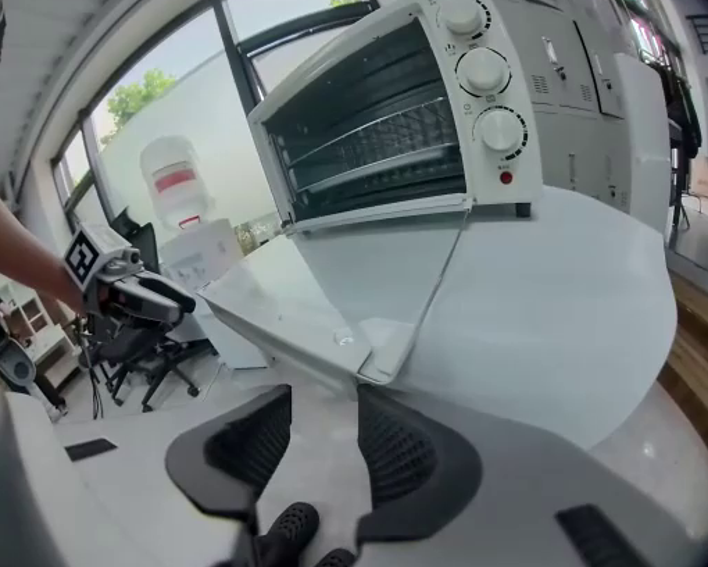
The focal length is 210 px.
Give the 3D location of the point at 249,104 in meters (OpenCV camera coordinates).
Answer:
(-0.601, -1.092, 0.937)

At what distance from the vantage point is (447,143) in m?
0.215

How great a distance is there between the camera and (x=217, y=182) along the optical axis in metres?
1.200

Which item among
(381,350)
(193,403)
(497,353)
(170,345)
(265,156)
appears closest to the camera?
(497,353)

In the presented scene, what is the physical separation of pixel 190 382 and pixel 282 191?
137.3 centimetres

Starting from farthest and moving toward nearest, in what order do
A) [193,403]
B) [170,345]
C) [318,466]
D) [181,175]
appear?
[170,345] → [193,403] → [181,175] → [318,466]

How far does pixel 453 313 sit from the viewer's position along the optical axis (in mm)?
112

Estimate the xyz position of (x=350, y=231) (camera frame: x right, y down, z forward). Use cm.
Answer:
(-0.4, -7.8, 31.1)

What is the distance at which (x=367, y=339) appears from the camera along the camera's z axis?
0.366 ft

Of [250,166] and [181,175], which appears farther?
[250,166]

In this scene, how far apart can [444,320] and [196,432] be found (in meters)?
0.122

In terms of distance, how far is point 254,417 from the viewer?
65 mm

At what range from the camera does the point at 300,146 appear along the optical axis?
368 mm

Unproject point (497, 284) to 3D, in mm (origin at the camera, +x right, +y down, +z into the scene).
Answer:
(91, 1, 123)

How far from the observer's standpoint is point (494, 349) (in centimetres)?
8.7

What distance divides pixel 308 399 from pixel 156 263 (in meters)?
1.259

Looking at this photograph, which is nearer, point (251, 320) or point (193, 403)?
point (251, 320)

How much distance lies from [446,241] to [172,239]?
1.105 meters

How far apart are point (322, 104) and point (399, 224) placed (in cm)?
25.3

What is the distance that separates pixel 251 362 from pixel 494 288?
1.301 m

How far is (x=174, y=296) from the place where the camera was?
9.82 inches

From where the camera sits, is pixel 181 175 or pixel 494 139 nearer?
pixel 494 139

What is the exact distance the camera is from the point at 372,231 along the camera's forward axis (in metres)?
0.285
